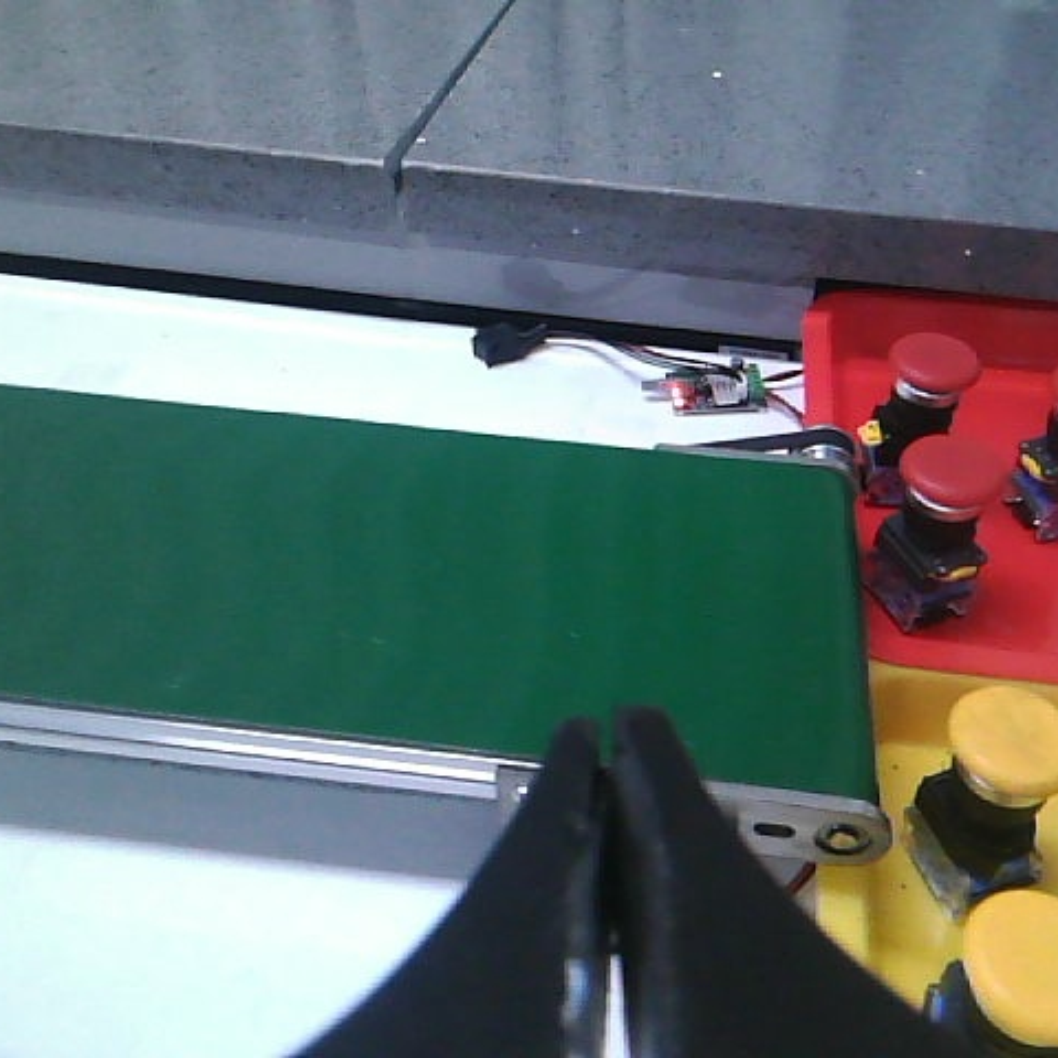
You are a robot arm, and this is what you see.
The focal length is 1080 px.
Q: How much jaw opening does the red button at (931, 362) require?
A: 3.5 cm
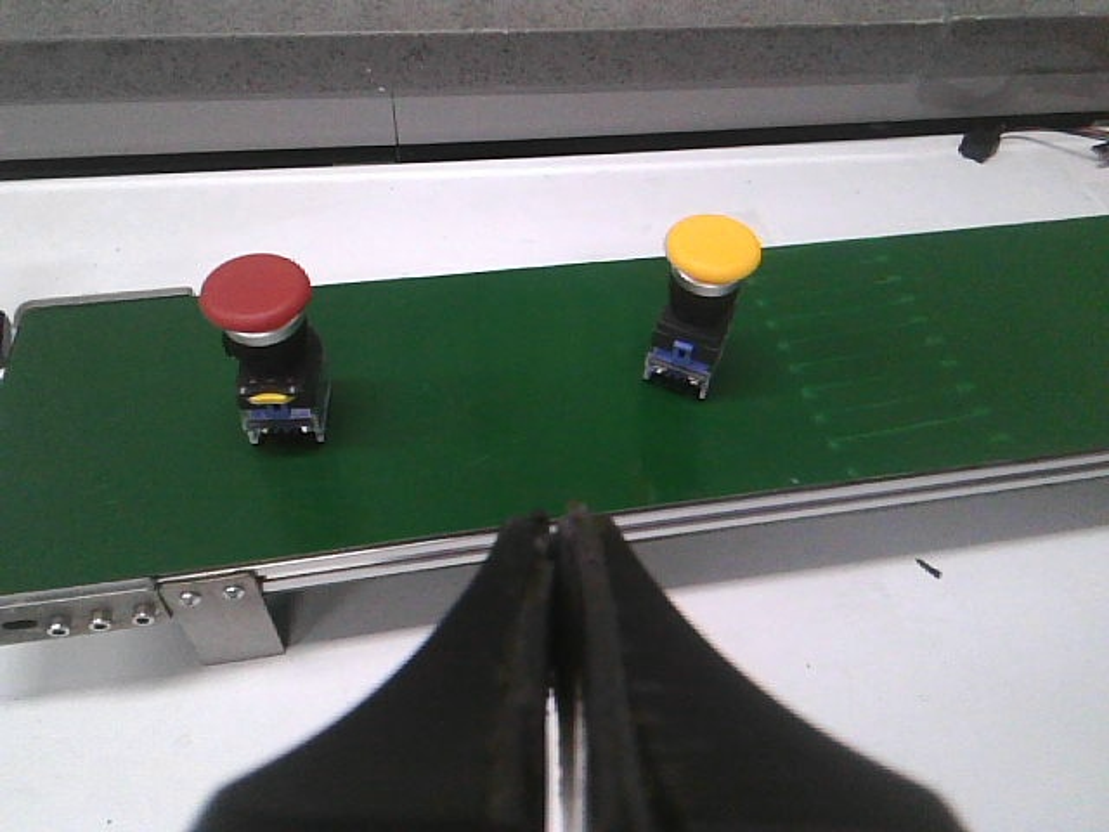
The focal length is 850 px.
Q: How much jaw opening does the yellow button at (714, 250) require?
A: 3.6 cm
